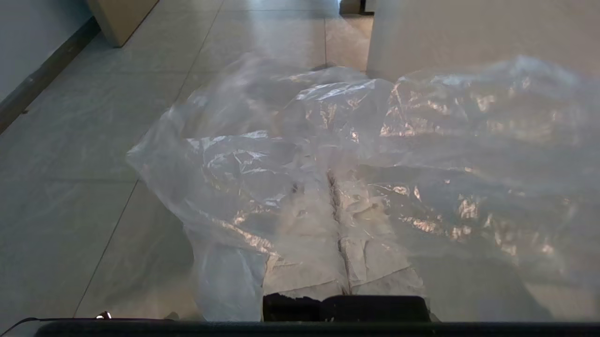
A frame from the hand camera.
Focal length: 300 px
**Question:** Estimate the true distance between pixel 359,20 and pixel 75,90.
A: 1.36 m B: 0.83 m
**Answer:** A: 1.36 m

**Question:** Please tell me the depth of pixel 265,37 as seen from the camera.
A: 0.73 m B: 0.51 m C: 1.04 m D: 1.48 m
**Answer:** D: 1.48 m

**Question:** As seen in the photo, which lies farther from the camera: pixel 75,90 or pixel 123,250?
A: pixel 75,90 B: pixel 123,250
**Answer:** A: pixel 75,90

